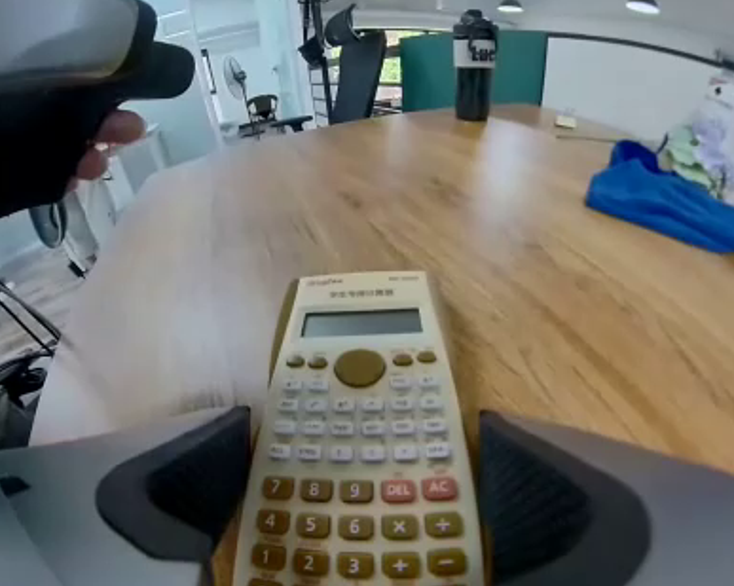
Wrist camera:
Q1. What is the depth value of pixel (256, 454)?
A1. The depth is 8.6 centimetres.

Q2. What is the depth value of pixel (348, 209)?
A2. The depth is 24.9 centimetres.

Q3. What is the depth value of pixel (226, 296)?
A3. The depth is 17.7 centimetres.

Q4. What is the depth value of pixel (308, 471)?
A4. The depth is 8.5 centimetres.

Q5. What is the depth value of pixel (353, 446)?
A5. The depth is 9.1 centimetres.

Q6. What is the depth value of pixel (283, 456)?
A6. The depth is 8.9 centimetres.

